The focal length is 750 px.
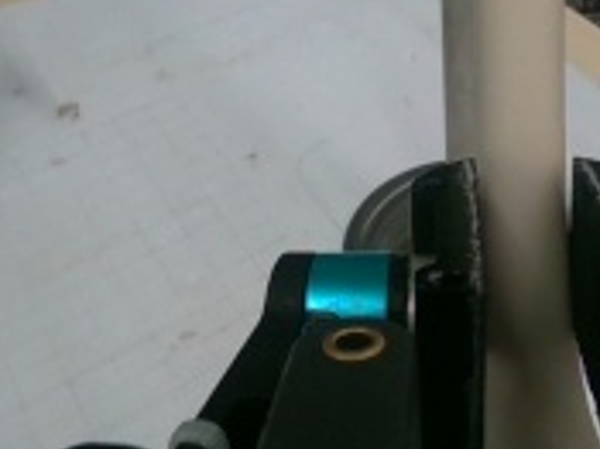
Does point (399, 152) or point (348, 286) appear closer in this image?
point (348, 286)

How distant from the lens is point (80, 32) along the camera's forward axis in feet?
2.192

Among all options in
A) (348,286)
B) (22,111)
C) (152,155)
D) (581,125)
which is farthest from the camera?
(22,111)

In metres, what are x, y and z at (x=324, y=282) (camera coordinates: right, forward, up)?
(0.003, 0.082, -0.006)

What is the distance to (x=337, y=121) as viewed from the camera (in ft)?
1.794

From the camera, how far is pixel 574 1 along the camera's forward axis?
1.689 metres

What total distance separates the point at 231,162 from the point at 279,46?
0.136 metres

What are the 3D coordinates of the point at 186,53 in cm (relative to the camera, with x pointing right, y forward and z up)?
(-8.8, 62.8, 13.9)

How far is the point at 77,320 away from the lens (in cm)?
46.5

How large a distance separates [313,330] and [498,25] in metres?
0.047

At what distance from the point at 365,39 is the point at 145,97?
0.580 feet

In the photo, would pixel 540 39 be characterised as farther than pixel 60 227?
No

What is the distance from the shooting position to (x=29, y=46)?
665 mm

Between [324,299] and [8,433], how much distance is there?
0.387 m

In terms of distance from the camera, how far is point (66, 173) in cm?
55.2

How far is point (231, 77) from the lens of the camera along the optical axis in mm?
600

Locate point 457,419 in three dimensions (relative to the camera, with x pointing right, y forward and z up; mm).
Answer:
(16, 75, -20)

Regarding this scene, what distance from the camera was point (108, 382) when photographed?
1.421 feet

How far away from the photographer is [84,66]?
2.082ft

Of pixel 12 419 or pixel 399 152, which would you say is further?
pixel 399 152

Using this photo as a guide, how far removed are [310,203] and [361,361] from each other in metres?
0.432

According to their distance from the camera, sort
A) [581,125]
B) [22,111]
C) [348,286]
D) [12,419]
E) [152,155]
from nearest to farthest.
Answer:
[348,286]
[12,419]
[581,125]
[152,155]
[22,111]

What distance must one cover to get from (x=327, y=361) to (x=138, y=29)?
0.635m
